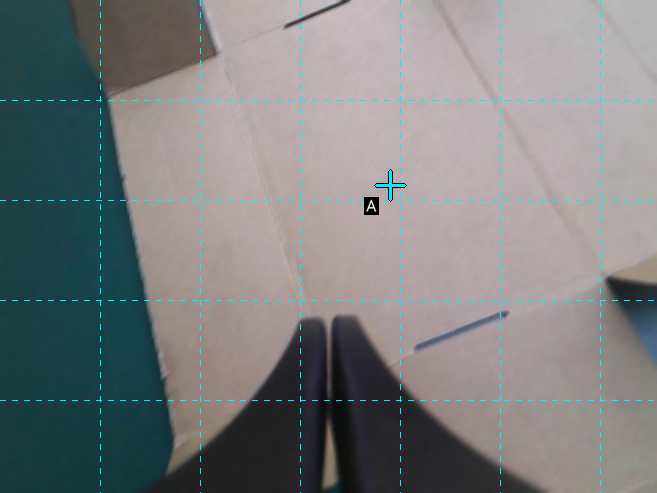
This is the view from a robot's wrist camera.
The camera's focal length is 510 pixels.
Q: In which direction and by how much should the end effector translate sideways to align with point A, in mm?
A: right by 46 millimeters
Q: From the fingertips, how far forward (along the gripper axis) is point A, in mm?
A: 235 millimeters
